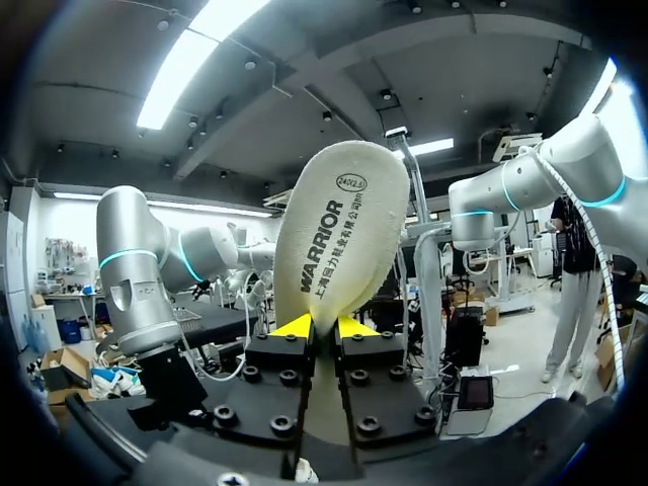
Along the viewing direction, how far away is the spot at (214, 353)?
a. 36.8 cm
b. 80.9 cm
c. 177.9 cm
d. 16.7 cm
c
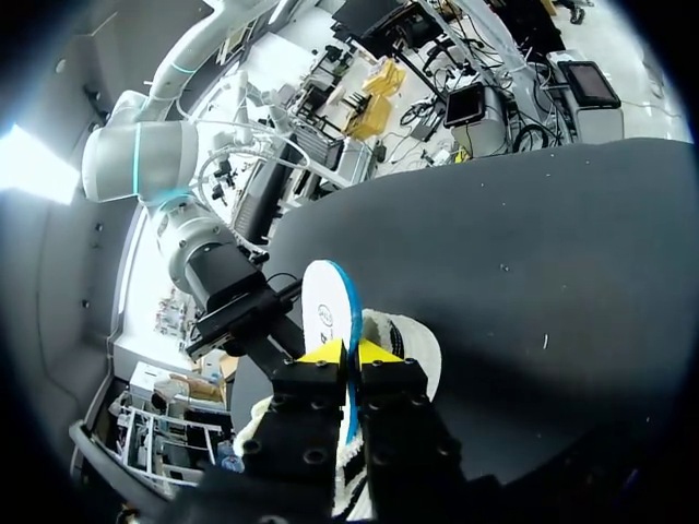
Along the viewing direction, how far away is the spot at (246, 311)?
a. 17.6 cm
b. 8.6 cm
a
